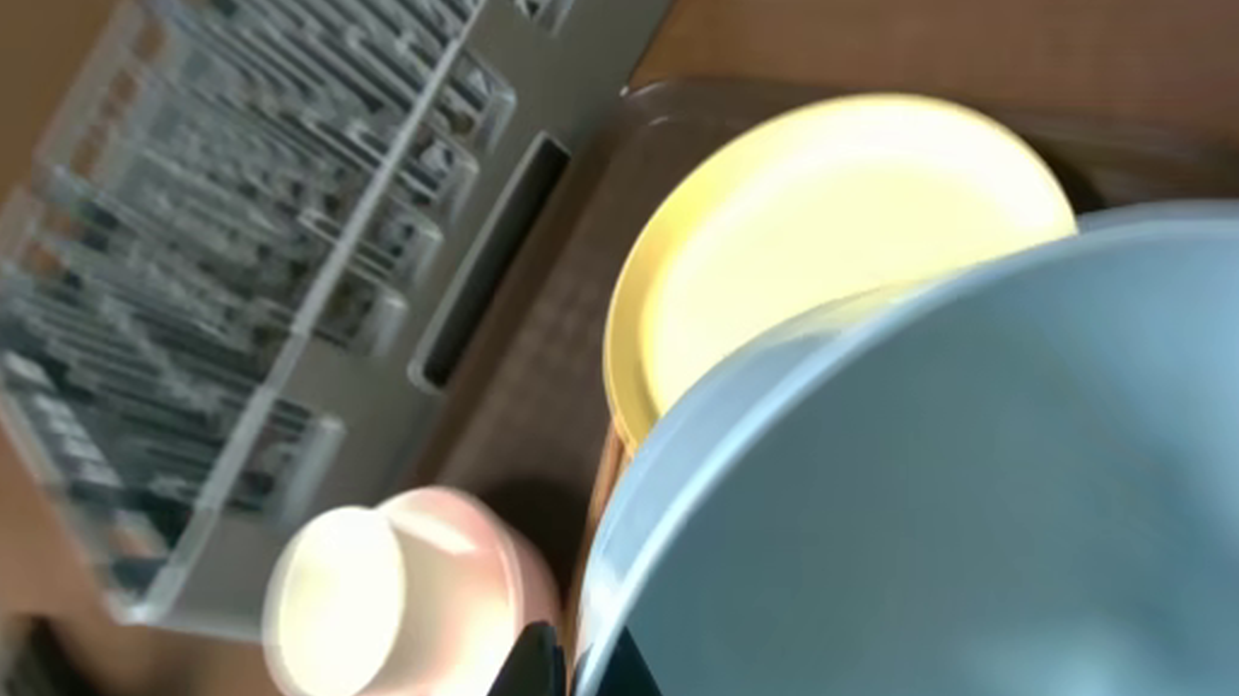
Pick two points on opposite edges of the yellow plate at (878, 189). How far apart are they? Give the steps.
True size ≈ 17.5 cm
Edge pixels: (606, 332), (1010, 132)
Size in pixels = √((1010 − 606)² + (332 − 132)²) = 451 px
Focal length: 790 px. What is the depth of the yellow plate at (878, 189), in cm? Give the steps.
Distance = focal length × true size ÷ size in pixels = 790 × 17.5 ÷ 451 = 30.7 cm
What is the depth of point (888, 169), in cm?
31.2
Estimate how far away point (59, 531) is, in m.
0.66
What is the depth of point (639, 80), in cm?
43.2
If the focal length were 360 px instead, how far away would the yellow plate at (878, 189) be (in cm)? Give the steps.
Distance = focal length × true size ÷ size in pixels = 360 × 17.5 ÷ 451 = 14.0 cm
